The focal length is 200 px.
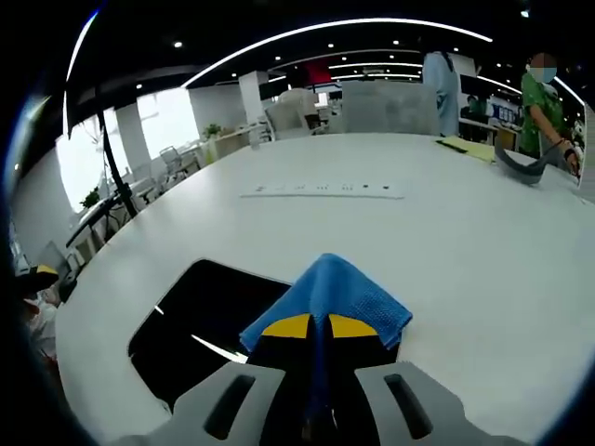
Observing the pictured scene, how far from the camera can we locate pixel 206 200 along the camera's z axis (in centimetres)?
39.3

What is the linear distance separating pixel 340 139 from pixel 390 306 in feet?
2.231

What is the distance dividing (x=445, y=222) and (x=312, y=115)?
1.820m

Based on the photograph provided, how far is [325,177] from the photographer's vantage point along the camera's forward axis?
366mm

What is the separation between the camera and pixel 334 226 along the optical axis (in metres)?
0.233

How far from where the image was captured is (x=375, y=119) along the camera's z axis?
73.7 centimetres

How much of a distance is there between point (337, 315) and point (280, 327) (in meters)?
0.035

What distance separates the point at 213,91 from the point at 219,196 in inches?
237.33

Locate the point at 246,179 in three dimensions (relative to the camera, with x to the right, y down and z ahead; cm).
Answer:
(-14.9, -11.6, 44.7)

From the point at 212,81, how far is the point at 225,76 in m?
0.403

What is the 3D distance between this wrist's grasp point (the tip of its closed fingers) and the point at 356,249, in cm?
8.4

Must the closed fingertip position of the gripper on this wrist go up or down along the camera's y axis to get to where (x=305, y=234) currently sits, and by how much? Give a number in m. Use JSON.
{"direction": "up", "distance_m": 0.048}

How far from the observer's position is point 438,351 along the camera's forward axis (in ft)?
0.304

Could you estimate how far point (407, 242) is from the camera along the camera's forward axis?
18.7 centimetres

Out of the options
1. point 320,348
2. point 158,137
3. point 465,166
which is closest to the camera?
point 320,348

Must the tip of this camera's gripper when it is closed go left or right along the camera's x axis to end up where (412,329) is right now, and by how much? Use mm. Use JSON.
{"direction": "right", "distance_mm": 64}

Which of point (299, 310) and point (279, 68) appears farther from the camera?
point (279, 68)

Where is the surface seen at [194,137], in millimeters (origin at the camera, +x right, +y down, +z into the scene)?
(-2956, -2340, 4087)

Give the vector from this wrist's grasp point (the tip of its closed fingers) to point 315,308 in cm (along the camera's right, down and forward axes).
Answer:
(-0.7, -0.4, -1.1)

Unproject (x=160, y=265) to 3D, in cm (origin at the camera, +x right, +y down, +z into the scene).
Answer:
(-21.9, 5.5, 22.5)

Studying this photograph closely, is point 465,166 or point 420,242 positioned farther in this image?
point 465,166

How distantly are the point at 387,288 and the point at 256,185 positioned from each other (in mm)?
341

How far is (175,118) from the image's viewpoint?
3.469 metres

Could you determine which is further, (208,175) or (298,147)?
(298,147)

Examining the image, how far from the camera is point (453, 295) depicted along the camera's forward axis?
124 millimetres

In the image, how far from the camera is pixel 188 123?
381.8 cm

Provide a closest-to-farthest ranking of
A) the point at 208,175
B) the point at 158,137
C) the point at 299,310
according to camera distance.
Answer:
the point at 299,310 → the point at 208,175 → the point at 158,137
